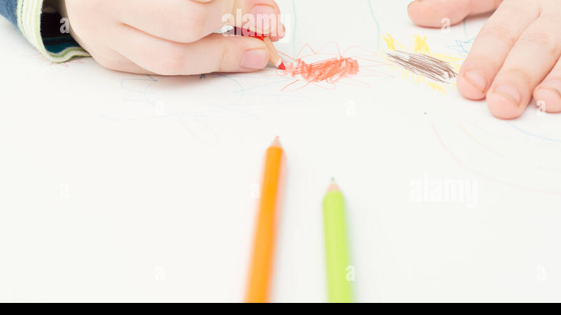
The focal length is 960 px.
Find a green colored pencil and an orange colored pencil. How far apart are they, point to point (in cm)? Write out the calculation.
Green colored pencil: at (337, 247), depth ≈ 29.2 cm
Orange colored pencil: at (266, 227), depth ≈ 29.7 cm
Difference across the image ≈ 2.2 cm
Depth difference = 29.7 - 29.2 = 0.5 cm
Total distance = √(difference across the image² + depth difference²) = √(2.2² + 0.5²) = 2.3 cm
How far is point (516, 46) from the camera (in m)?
0.388
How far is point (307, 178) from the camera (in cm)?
32.4
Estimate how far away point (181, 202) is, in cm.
31.3
